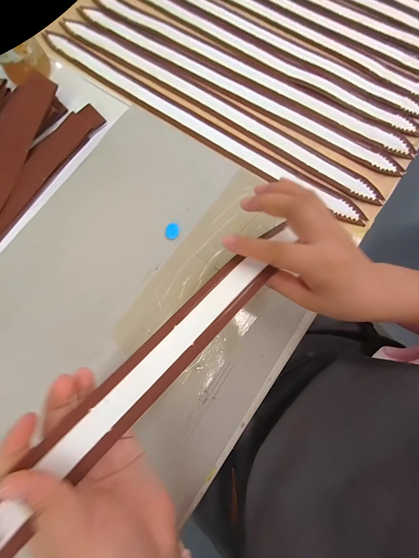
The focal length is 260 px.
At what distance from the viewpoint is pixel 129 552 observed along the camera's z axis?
14.7 cm

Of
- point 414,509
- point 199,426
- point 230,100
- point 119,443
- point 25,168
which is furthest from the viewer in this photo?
point 230,100

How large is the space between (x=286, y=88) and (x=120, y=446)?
0.492 metres

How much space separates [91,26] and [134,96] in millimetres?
171

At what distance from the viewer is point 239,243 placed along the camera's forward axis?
0.212 meters

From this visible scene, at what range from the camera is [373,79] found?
0.400 metres

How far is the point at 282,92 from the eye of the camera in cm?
39.2

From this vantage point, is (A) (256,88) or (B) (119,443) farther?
(A) (256,88)

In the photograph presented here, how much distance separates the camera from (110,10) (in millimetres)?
438

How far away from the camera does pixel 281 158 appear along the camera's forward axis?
1.200 feet

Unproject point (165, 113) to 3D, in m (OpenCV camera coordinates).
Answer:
(-0.066, -0.246, 0.386)

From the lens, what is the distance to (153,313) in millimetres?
320

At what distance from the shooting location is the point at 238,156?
368 millimetres

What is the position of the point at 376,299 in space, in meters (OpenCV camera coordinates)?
(0.141, 0.017, 0.220)

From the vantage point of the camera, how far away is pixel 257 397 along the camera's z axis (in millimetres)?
299

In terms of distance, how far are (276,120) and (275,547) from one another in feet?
1.561

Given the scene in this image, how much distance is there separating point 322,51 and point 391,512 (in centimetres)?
56.5

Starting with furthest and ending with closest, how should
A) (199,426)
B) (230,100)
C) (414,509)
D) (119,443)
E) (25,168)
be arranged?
(230,100) → (25,168) → (199,426) → (119,443) → (414,509)

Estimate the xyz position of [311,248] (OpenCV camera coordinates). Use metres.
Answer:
(0.077, -0.023, 0.198)

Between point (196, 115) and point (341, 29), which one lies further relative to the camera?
point (341, 29)

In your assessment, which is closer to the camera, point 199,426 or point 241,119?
point 199,426

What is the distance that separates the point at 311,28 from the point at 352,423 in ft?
1.876
